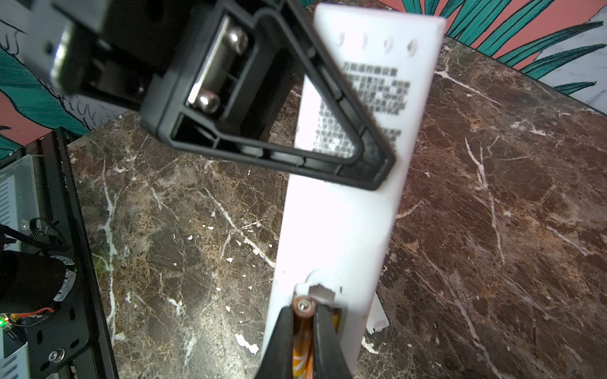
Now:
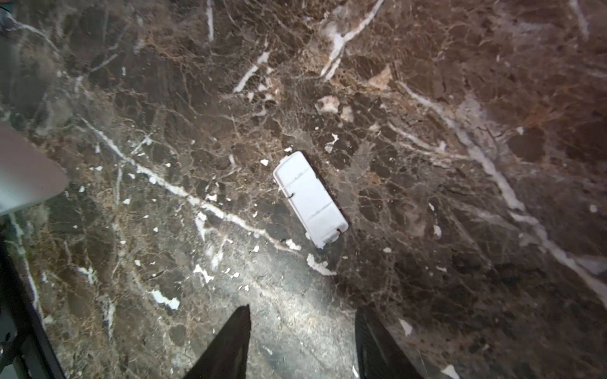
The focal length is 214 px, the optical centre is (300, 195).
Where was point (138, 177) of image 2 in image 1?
[244, 246]
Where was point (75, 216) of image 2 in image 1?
[177, 256]
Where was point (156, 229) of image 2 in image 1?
[250, 287]
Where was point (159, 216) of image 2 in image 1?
[255, 278]
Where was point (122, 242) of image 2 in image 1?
[218, 288]
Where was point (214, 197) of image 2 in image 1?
hidden
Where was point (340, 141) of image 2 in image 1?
[388, 271]
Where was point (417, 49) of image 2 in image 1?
[432, 238]
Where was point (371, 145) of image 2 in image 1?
[405, 280]
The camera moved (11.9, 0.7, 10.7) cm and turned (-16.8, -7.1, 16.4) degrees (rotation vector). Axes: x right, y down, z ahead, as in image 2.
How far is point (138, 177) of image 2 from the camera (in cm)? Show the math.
Match in image 1: (244, 246)
Lens distortion: small
Corrected for the turn = (244, 246) rotated by (16.8, 7.1, -16.4) degrees = (280, 192)
Disparity in x = 280 − 138 = 142 px
Pixels from centre = 280 − 300 = -20 px
Depth = (focal length × move right − pixels from centre × move ahead) / disparity = (214 × 11.9 − (-20) × 10.7) / 142 = (2546.6 − (-214)) / 142 = 2760.6 / 142 = 19.4 cm
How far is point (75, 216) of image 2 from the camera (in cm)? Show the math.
Match in image 1: (177, 256)
Lens distortion: small
Corrected for the turn = (177, 256) rotated by (16.8, 7.1, -16.4) degrees = (227, 216)
Disparity in x = 227 − 75 = 152 px
Pixels from centre = 227 − 300 = -73 px
Depth = (focal length × move right − pixels from centre × move ahead) / disparity = (214 × 11.9 − (-73) × 10.7) / 152 = (2546.6 − (-781.1)) / 152 = 3327.7 / 152 = 21.9 cm
